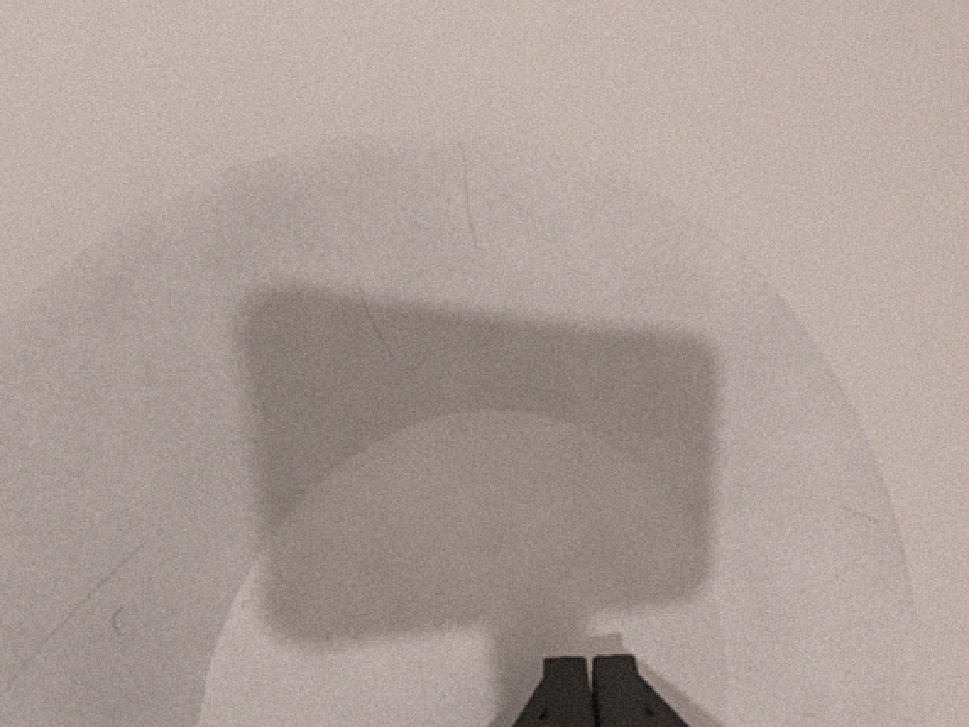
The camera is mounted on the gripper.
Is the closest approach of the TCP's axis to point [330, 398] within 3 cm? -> Nope.
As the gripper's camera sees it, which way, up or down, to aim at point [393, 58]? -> Up.
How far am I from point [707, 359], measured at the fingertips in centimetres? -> About 6.0 cm.
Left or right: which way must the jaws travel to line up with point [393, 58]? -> Left.
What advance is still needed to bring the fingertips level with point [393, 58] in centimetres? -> About 5.6 cm.
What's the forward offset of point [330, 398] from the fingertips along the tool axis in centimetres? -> About 1.0 cm.
